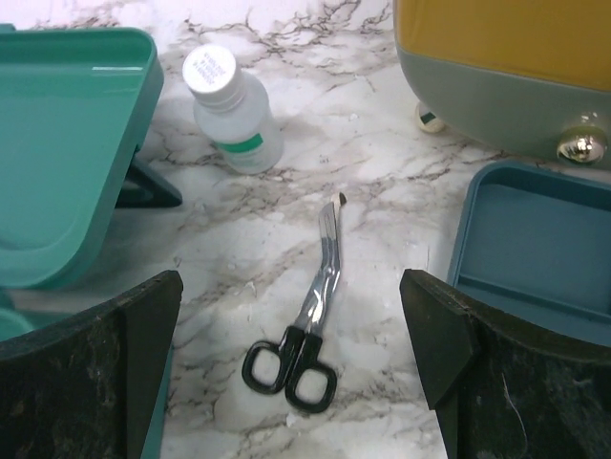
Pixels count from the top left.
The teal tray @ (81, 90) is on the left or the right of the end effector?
Looks like left.

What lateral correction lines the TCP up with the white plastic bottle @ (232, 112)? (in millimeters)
33 mm left to line up with the white plastic bottle @ (232, 112).

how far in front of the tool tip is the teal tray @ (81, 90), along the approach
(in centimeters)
About 13.2 cm along the axis.

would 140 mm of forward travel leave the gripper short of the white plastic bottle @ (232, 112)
no

